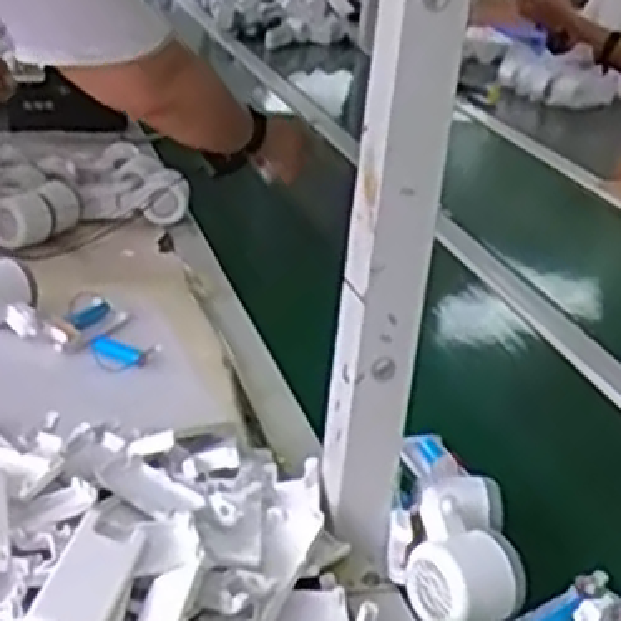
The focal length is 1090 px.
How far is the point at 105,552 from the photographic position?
60.6 centimetres

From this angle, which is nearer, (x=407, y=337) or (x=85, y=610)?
(x=85, y=610)

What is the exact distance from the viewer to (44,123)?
1.654 m

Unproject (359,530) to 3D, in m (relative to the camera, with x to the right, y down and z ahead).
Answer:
(0.032, 0.144, 0.721)

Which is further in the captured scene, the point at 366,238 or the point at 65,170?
the point at 65,170

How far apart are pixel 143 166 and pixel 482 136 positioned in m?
1.097

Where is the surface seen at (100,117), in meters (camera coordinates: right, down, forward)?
(-0.322, -0.297, 1.660)

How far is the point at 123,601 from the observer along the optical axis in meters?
0.586

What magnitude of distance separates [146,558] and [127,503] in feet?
0.295

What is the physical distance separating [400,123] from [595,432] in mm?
403

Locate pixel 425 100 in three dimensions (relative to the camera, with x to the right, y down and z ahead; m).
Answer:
(0.066, -0.121, 0.631)

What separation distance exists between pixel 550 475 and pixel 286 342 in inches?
40.30

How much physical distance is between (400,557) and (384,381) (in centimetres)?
12.1

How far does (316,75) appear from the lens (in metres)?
2.690

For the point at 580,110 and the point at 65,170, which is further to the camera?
the point at 580,110

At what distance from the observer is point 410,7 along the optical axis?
1.998 ft

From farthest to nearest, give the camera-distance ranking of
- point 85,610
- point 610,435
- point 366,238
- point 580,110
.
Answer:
1. point 580,110
2. point 610,435
3. point 366,238
4. point 85,610

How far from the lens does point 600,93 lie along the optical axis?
225.1 centimetres

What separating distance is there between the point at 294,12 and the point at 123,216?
61.59 inches

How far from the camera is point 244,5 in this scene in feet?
9.175

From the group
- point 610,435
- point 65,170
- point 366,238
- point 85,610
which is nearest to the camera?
point 85,610

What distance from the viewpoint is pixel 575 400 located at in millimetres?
916

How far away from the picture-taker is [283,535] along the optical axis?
67.0cm
